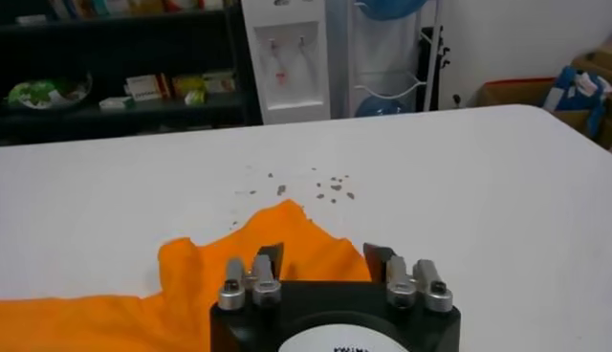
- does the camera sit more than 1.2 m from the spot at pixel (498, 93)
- Yes
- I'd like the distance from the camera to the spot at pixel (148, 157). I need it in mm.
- 395 mm
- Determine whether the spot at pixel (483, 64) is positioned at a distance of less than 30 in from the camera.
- No
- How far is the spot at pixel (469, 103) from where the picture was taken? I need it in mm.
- 1736 mm
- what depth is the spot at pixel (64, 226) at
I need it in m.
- 0.302 m
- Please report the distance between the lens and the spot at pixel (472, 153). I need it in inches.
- 13.4 in
